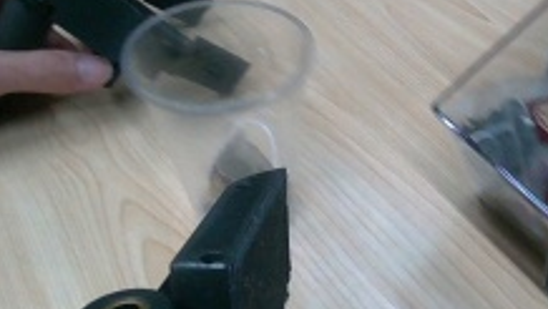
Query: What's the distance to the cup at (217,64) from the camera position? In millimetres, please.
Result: 249 millimetres
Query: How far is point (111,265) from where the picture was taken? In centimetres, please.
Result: 26.0 centimetres
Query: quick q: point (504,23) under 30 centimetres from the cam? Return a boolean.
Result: False
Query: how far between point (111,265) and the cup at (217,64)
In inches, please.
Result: 4.0 inches
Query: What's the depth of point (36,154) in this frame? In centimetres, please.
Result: 31.5 centimetres
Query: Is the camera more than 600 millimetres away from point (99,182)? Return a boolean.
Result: False
